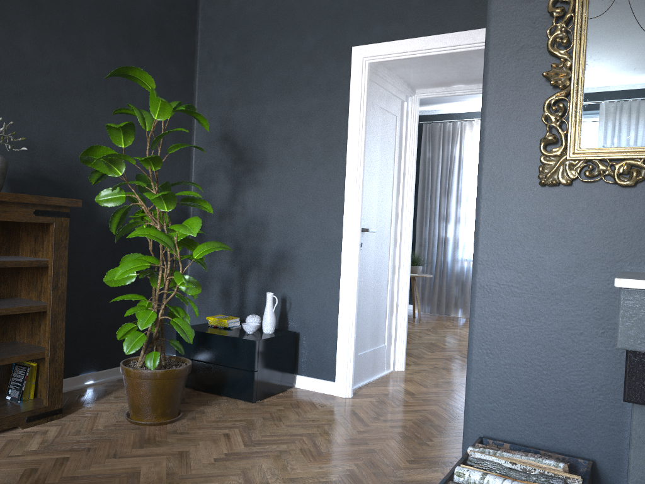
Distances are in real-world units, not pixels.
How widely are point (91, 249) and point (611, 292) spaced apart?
2.99 m

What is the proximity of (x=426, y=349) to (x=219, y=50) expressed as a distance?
3.27 meters

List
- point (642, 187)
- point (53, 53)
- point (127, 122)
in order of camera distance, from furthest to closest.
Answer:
point (53, 53) → point (127, 122) → point (642, 187)

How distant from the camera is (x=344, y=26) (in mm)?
3687

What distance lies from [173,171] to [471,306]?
276 centimetres

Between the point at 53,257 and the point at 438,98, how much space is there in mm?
5960

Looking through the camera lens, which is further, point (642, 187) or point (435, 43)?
point (435, 43)

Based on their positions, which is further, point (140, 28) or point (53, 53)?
point (140, 28)

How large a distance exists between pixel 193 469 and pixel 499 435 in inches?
50.9

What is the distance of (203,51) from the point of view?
429 cm

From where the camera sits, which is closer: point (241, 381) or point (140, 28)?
point (241, 381)

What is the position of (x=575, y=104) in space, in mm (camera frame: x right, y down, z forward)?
(872, -503, 1927)

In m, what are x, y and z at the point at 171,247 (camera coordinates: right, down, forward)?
(-0.78, -0.02, 2.89)

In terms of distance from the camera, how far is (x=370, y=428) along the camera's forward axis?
307 centimetres

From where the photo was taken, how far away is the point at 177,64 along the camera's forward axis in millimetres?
4146

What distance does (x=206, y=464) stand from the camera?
2489 millimetres

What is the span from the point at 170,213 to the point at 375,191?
60.3 inches

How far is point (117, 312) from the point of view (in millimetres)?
3790

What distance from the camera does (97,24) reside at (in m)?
3.53

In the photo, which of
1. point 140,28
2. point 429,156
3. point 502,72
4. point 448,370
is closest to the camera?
point 502,72

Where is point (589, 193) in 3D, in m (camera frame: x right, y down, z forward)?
(0.92, -0.20, 1.93)

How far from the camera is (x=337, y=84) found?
3712 millimetres

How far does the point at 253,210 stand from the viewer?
405 cm
